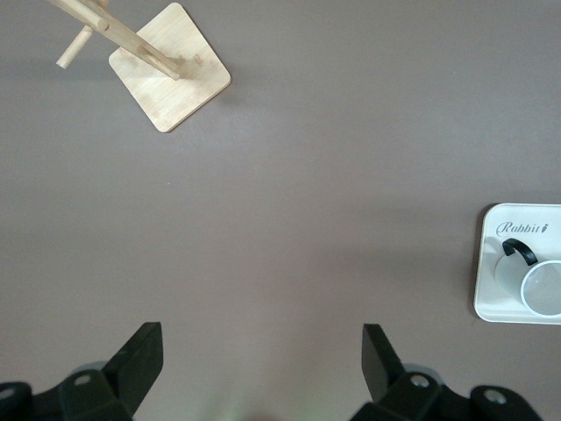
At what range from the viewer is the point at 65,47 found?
1.971 ft

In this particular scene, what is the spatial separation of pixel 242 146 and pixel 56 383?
630 millimetres

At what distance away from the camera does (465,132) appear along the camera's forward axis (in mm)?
584

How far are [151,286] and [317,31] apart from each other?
0.557m

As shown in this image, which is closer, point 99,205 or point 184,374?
point 99,205

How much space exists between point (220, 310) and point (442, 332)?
1.399 feet

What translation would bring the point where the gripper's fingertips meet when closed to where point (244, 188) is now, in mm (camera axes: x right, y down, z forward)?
(-59, -110, 456)

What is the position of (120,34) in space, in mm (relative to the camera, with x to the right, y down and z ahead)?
(-178, -196, 368)

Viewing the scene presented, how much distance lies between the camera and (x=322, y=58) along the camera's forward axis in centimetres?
57.9

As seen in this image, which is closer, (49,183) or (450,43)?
(450,43)

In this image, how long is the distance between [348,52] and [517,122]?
31.4 cm

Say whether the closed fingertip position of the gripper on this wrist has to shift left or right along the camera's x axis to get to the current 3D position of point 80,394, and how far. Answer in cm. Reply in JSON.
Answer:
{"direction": "left", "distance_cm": 5.0}

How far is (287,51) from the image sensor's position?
0.580 metres

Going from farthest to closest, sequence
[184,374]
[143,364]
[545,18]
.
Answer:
[184,374] > [545,18] > [143,364]

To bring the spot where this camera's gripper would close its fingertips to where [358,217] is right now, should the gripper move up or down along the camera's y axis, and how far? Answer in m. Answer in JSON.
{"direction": "up", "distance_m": 0.056}

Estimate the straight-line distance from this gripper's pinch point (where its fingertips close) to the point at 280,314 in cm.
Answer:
50.7

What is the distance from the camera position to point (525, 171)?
1.930 feet

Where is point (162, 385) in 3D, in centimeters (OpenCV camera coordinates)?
(-24.8, 35.1, 69.2)

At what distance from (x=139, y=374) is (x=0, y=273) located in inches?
29.43

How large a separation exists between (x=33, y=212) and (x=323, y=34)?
0.632 m

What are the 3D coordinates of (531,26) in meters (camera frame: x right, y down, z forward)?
(0.406, -0.307, 0.553)

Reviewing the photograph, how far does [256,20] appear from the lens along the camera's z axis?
575 millimetres

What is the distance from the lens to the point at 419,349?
64.9 centimetres

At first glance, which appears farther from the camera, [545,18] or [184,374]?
[184,374]

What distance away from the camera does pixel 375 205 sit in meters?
0.612

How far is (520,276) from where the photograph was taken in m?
0.540

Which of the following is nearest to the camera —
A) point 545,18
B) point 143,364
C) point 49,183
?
point 143,364
